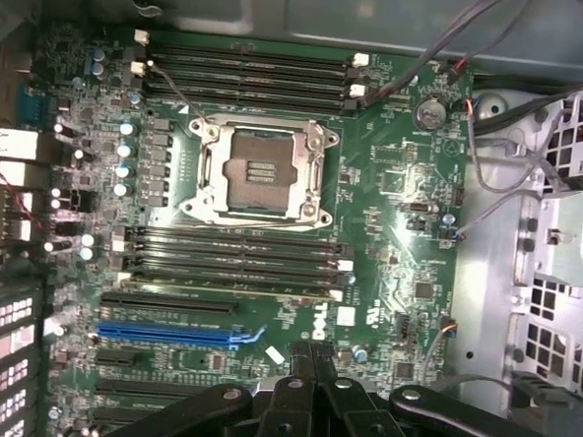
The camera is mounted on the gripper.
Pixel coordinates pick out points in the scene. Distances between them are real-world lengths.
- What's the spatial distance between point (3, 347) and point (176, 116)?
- 18.0 cm
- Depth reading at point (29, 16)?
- 22.0 cm
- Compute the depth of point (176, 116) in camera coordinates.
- 26.7 cm
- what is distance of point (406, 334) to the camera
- 26.8 cm
